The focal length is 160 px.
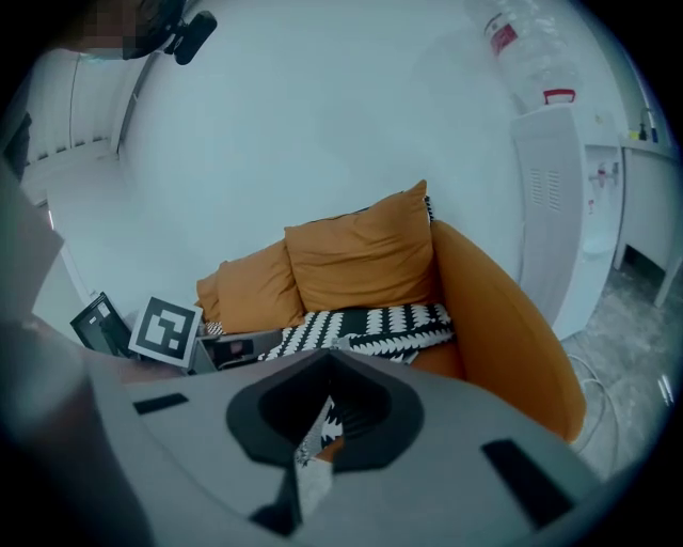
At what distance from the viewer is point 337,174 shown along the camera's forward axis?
22.31 inches

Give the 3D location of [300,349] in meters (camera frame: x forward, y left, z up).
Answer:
(0.463, 0.104, -0.238)

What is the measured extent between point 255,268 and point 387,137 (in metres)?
0.733

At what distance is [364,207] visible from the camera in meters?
0.601

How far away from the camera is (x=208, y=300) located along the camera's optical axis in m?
0.937

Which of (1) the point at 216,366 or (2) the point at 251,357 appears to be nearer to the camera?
(1) the point at 216,366

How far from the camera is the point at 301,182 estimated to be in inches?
24.08

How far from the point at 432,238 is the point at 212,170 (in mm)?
1082

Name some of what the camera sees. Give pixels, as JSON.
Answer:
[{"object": "bottle", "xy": [510, 37]}]

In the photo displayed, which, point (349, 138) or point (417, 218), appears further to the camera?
point (349, 138)

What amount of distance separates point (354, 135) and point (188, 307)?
0.679m

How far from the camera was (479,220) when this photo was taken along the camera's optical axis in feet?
1.593

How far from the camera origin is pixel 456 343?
30.0 cm

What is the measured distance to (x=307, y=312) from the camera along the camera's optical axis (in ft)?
2.078

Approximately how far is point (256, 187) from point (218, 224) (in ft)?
1.245

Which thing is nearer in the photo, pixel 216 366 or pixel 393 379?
pixel 393 379

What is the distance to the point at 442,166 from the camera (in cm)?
45.1

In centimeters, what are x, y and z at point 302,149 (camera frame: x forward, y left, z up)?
(54.7, 12.6, 49.0)
